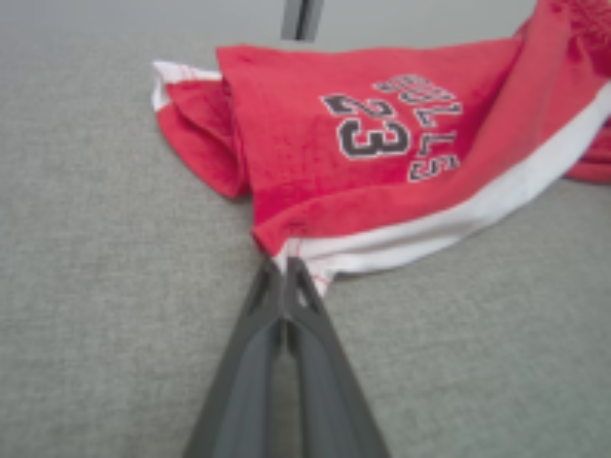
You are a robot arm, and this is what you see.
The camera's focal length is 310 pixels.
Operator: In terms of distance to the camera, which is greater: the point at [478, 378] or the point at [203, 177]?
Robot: the point at [203, 177]
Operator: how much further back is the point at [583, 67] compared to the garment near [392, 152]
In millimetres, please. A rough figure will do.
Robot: 74 millimeters
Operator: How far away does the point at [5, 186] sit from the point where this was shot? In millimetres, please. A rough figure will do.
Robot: 104 millimeters
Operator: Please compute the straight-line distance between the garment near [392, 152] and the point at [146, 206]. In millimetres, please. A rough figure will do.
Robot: 100 millimeters
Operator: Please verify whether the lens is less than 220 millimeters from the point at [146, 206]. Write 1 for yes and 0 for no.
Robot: 1
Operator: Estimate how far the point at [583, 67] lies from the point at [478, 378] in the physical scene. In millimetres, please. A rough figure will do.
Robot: 228 millimeters
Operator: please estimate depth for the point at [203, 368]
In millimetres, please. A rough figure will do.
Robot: 82 millimeters
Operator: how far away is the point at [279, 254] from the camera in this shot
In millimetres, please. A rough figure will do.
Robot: 101 millimeters
